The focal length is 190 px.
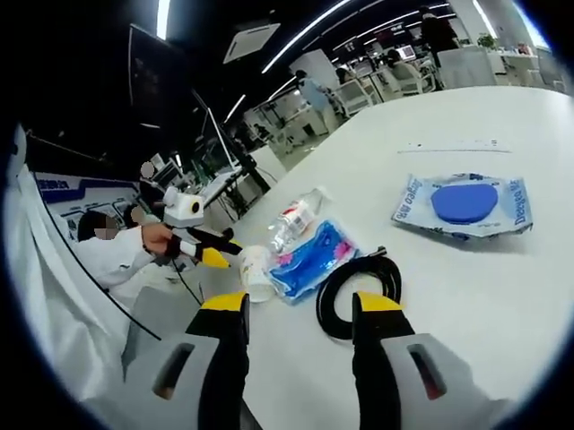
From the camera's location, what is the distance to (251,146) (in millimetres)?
5174

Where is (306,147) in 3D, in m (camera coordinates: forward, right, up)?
(4.234, 0.225, 1.433)

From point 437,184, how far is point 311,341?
0.976 feet

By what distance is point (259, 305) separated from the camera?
293mm

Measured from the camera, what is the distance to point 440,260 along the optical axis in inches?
6.77

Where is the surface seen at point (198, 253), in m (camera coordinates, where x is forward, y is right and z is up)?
(0.289, -0.168, -0.076)

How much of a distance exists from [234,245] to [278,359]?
24.1cm

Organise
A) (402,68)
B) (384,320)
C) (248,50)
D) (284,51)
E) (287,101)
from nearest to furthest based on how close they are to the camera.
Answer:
(384,320) < (402,68) < (248,50) < (284,51) < (287,101)

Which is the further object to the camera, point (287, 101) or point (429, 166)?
point (287, 101)

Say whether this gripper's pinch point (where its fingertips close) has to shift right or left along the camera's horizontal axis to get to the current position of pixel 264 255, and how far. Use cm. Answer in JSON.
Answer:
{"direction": "left", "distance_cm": 6.8}

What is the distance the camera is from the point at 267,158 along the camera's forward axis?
2.170 m

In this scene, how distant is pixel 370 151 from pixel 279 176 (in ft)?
6.000

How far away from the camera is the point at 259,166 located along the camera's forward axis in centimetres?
217.5

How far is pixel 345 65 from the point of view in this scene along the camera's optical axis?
269.5 cm

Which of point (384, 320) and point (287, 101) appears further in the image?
point (287, 101)

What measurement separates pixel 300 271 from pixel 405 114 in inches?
26.50

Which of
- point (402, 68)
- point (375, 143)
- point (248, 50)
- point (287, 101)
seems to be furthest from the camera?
point (287, 101)

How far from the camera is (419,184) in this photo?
266 mm

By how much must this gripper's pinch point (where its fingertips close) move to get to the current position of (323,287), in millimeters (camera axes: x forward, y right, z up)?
(106, 24, -47)

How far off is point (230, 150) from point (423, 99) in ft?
2.894

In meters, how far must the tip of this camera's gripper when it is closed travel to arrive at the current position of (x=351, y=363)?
0.119

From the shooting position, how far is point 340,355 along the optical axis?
159 mm

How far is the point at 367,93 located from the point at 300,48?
338.3 centimetres

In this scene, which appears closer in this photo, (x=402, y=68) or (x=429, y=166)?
(x=429, y=166)

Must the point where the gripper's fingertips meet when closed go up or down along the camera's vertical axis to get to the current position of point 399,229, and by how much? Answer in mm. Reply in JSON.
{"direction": "up", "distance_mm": 25}

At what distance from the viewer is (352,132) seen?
2.383 feet

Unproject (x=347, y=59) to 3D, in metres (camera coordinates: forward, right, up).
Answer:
(2.565, 0.928, 2.732)
